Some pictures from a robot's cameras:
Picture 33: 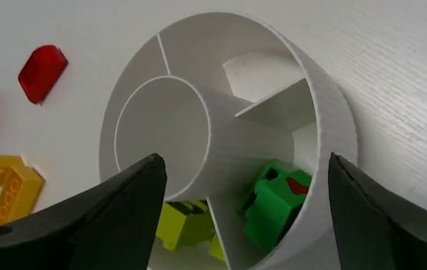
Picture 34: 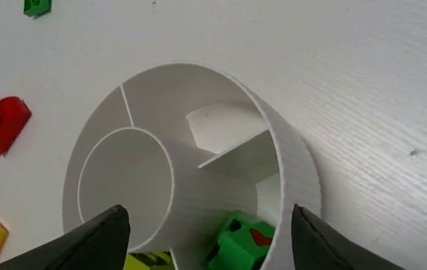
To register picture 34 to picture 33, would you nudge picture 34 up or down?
up

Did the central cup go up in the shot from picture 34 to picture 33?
yes

